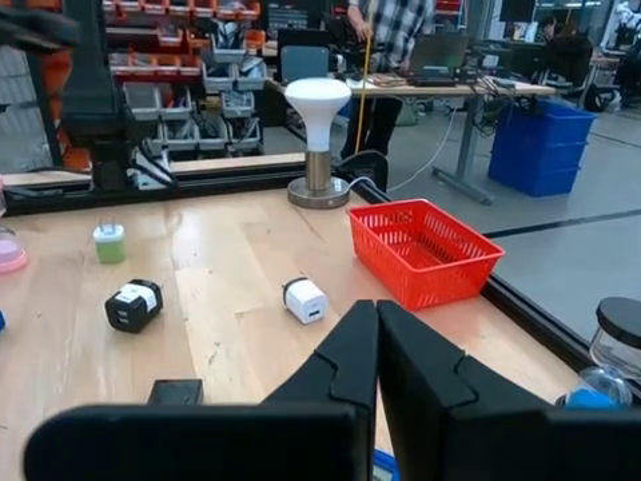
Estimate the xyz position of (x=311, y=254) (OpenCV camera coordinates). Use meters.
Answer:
(-0.010, 0.017, 0.529)

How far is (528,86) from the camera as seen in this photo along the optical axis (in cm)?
262.6

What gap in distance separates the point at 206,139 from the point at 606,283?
207.3 cm

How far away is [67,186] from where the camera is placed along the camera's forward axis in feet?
2.11

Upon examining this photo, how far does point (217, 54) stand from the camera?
1994mm

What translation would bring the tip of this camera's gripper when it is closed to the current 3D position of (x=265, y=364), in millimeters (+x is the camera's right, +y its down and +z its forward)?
(-59, 84, 251)

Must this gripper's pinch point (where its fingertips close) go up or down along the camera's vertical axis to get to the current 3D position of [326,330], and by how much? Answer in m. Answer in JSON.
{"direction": "down", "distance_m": 0.065}

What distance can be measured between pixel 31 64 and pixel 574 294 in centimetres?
278.5

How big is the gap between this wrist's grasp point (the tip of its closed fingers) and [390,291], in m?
0.35

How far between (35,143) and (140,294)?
8.086 feet

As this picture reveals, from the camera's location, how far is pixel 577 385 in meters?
0.32

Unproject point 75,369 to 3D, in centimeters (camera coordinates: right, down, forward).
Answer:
(-19.6, 10.3, 34.8)

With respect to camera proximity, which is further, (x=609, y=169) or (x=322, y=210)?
(x=609, y=169)

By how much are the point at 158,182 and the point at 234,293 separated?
11.84 inches

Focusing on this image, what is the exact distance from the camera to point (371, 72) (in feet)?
8.63

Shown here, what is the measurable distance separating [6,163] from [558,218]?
11.498 feet

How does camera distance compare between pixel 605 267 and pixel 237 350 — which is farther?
pixel 605 267

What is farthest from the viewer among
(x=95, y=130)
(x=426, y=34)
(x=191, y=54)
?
(x=426, y=34)

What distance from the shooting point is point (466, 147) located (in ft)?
9.70

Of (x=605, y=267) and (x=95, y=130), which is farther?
(x=605, y=267)

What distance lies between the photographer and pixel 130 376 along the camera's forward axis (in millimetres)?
344

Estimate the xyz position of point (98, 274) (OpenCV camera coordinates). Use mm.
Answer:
(-242, 37, 474)

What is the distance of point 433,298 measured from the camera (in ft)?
1.40

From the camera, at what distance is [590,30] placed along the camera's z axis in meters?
4.77

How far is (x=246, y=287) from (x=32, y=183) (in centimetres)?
41.2

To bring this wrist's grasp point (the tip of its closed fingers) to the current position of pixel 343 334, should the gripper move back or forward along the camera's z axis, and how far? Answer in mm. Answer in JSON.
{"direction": "back", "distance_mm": 27}

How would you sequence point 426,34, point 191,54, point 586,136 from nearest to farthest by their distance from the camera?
point 191,54 → point 426,34 → point 586,136
